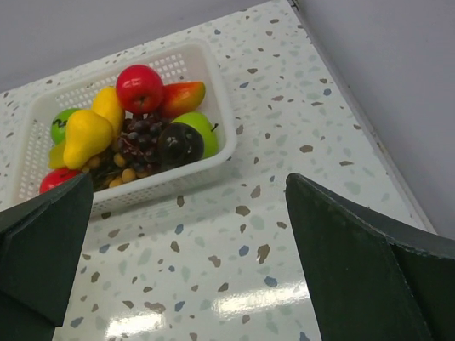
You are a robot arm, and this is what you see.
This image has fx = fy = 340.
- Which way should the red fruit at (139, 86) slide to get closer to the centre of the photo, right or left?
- right
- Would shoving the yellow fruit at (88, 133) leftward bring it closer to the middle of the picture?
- no
